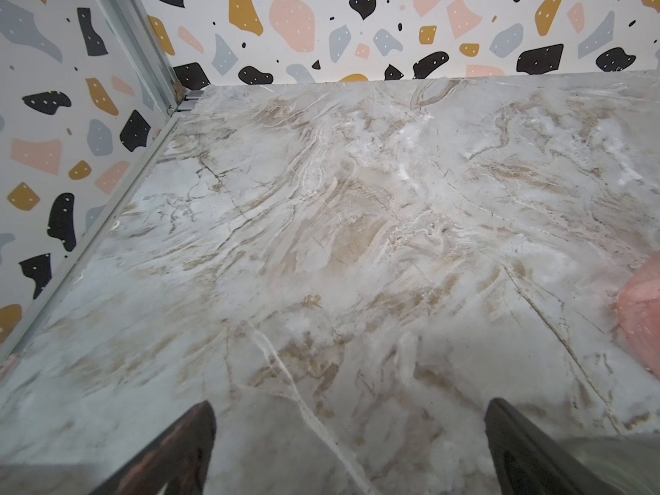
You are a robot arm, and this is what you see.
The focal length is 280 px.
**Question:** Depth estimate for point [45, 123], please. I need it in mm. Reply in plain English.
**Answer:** Seen from the camera, point [45, 123] lies at a depth of 316 millimetres.

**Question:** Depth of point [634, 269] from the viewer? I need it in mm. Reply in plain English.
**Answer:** Point [634, 269] sits 178 millimetres from the camera.

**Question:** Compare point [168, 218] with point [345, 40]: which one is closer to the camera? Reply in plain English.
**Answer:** Of point [168, 218] and point [345, 40], the lower depth value goes to point [168, 218].

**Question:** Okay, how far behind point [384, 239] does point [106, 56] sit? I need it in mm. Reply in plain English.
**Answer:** The depth gap between point [384, 239] and the farther point [106, 56] is 144 millimetres.

